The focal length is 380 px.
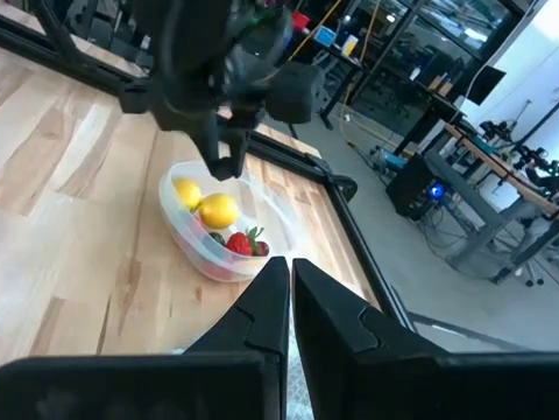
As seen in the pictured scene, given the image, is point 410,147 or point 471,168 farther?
point 410,147

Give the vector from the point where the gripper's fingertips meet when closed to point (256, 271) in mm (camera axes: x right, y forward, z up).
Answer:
(-30, 296, -47)

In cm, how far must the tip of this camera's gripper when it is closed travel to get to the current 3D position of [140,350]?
24.3

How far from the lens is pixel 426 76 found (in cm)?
466.2

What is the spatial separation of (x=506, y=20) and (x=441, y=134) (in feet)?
6.115

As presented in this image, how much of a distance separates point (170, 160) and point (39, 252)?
256 millimetres

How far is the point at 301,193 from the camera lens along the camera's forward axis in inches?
27.39

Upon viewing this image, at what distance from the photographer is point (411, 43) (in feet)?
15.069

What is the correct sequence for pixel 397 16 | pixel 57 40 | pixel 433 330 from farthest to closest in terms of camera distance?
pixel 397 16 > pixel 433 330 > pixel 57 40

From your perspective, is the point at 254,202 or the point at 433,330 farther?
the point at 433,330

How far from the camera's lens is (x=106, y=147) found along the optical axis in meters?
0.484

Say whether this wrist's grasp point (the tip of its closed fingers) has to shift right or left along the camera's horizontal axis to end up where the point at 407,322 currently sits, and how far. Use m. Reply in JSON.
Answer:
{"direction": "right", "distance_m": 0.164}

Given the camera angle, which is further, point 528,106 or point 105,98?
point 528,106

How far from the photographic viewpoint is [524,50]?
14.893 feet

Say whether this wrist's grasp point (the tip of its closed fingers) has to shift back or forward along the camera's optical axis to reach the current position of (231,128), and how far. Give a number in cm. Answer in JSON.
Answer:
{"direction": "forward", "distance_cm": 25.4}

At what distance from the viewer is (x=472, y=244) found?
11.139 feet

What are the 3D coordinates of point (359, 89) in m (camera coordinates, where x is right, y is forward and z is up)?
(1.002, 4.823, 1.521)

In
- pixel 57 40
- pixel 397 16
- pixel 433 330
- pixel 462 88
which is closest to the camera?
pixel 57 40

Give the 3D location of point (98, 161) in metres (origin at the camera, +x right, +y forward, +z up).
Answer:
(-0.221, 0.452, 0.059)

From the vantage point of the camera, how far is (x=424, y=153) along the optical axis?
3732mm

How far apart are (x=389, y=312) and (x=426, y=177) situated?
3264 mm

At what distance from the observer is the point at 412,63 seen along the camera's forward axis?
468.0 cm

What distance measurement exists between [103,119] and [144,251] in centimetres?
25.3

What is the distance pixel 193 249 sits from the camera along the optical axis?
1.246 feet

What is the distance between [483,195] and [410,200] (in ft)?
2.173

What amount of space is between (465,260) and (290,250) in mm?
3435

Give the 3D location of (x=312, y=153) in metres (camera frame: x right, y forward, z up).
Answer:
(0.073, 0.851, 0.126)
